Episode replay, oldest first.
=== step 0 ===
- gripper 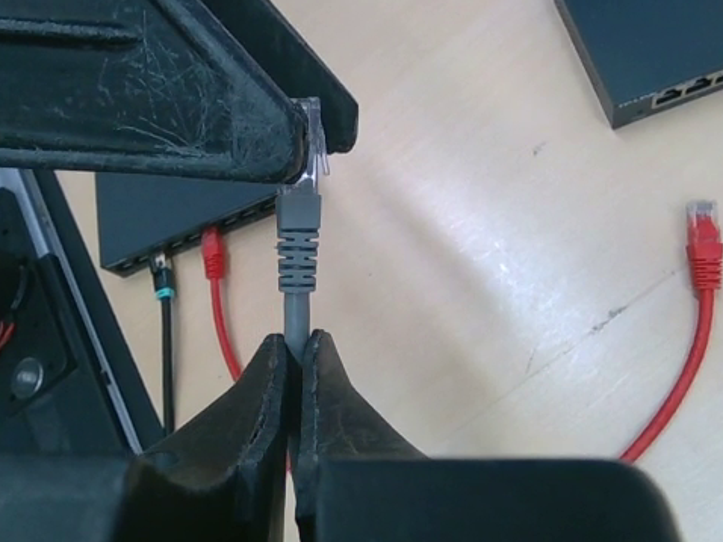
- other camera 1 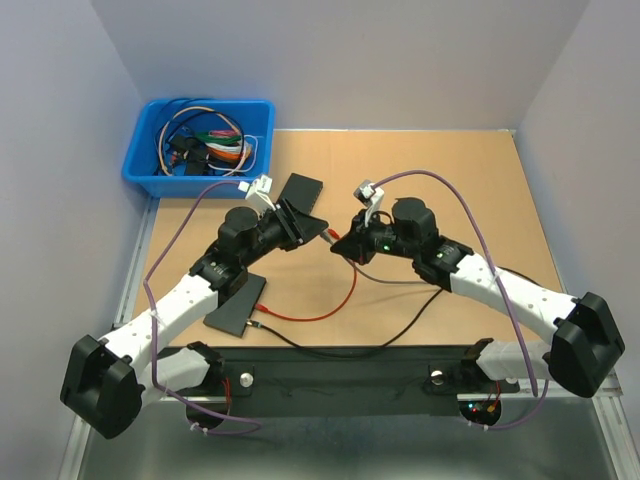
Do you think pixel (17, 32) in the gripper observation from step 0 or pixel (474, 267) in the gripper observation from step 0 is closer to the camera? Pixel (17, 32) in the gripper observation from step 0
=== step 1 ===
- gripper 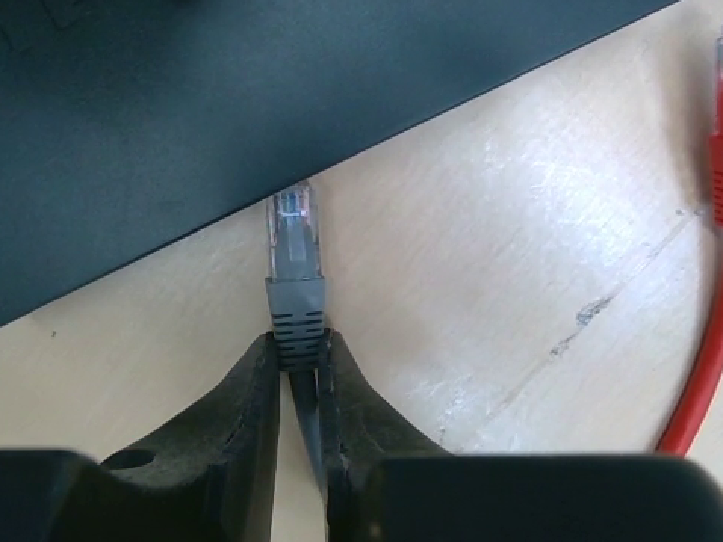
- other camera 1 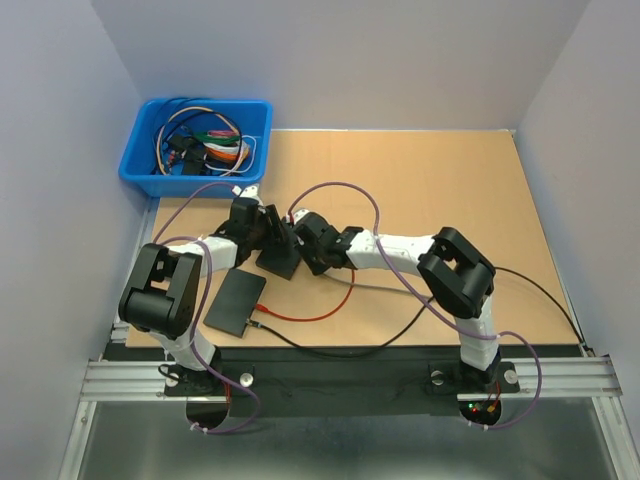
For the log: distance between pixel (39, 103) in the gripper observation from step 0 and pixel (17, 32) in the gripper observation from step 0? 1.2 centimetres
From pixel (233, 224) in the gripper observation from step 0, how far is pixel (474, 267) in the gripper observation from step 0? 16.0 centimetres
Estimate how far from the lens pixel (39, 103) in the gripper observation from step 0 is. 10.5 centimetres
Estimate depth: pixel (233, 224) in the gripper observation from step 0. 39.3 centimetres
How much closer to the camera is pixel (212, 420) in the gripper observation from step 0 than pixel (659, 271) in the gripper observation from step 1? 5.7 centimetres
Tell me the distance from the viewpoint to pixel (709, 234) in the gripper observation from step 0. 29.1 centimetres
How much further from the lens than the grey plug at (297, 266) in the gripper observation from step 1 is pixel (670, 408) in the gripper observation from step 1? 2.3 centimetres
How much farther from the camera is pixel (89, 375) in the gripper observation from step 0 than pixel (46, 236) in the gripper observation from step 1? 28.3 centimetres
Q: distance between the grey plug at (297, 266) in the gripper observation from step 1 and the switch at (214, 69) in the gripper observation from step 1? 4.7 centimetres
